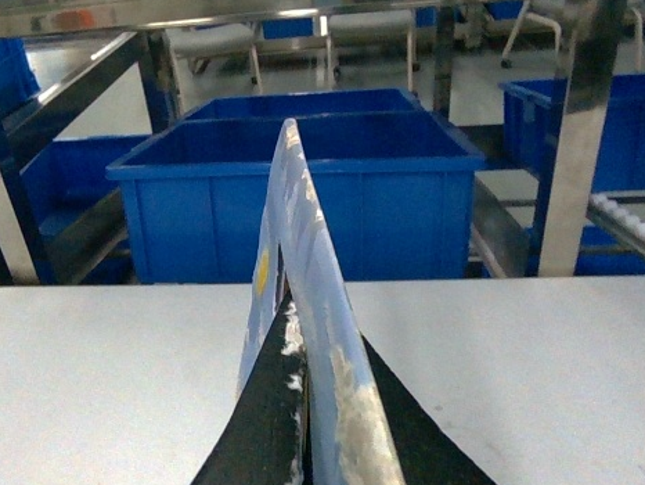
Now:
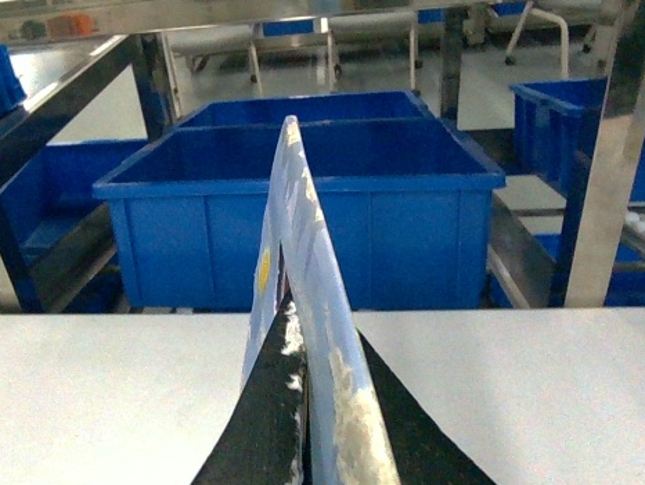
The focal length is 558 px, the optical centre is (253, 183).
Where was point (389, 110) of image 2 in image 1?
[384, 104]
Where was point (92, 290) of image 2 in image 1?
[101, 270]
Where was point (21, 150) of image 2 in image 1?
[36, 139]
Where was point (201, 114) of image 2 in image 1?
[204, 108]
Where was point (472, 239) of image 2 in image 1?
[456, 217]
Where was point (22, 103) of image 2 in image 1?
[37, 95]
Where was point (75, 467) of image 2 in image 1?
[94, 414]
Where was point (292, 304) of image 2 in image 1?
on the gripper
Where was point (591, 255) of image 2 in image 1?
[562, 228]
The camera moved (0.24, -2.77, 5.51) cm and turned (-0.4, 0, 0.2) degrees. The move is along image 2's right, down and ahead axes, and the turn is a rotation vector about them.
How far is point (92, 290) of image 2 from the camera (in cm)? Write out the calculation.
Same point in image 1: (101, 270)
Lens distortion: small
Corrected for the turn = (101, 270) rotated by (0.4, 0, -0.2) degrees = (101, 267)
Disparity in y = 267 - 290 = -23 px
Pixels from centre = 267 - 183 = 84 px
Depth = (focal length * move down - pixels from centre * move ahead) / disparity = (558 * (-2.77) - 84 * 5.51) / (-23) = (-1545.66 - 462.84) / (-23) = -2008.5 / (-23) = 87.3 cm
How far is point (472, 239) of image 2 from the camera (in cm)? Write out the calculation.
Same point in image 1: (456, 217)
Lens distortion: small
Corrected for the turn = (456, 217) rotated by (0.4, 0, -0.2) degrees = (456, 212)
Disparity in y = 212 - 239 = -27 px
Pixels from centre = 212 - 183 = 29 px
Depth = (focal length * move down - pixels from centre * move ahead) / disparity = (558 * (-2.77) - 29 * 5.51) / (-27) = (-1545.66 - 159.79) / (-27) = -1705.45 / (-27) = 63.2 cm
